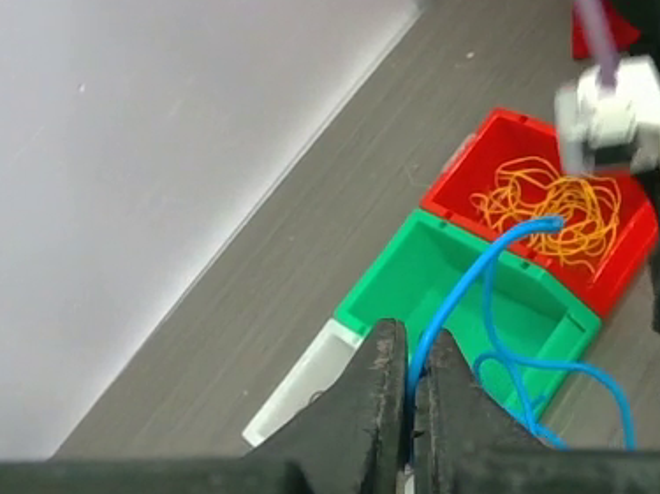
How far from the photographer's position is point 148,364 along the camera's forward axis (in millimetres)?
831

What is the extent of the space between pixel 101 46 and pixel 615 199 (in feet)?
1.575

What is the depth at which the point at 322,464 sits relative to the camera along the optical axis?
8.0 cm

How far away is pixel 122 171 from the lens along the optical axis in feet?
2.554

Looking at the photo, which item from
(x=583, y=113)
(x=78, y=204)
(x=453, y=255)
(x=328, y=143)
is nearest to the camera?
(x=583, y=113)

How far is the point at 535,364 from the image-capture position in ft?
1.849

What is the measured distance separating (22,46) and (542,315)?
1.635 ft

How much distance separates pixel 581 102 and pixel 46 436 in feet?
2.358

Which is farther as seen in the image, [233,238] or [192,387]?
[233,238]

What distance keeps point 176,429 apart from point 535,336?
1.200ft

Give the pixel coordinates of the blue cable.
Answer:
[465, 282]

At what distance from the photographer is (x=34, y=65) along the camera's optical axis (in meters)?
0.691

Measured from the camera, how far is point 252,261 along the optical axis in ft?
2.745

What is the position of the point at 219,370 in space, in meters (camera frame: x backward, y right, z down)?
(-0.779, -0.108, 0.123)

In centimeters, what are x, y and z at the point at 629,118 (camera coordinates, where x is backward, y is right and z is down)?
(-29.1, 11.9, -5.1)

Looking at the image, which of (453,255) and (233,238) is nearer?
(453,255)

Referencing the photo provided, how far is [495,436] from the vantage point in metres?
0.086

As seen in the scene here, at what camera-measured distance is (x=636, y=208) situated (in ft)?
2.027
